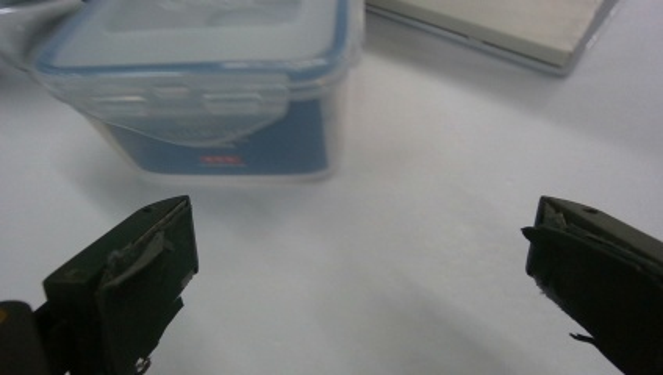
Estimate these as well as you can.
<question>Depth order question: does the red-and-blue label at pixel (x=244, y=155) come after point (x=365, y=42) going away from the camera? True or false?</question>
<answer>False</answer>
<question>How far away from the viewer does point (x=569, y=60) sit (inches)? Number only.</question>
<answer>7.8</answer>
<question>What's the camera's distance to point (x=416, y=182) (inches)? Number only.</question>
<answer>6.6</answer>
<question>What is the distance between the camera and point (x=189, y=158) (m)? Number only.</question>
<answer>0.160</answer>
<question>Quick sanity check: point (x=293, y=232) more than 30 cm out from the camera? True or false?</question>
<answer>False</answer>
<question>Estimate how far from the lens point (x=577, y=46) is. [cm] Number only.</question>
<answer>19.9</answer>
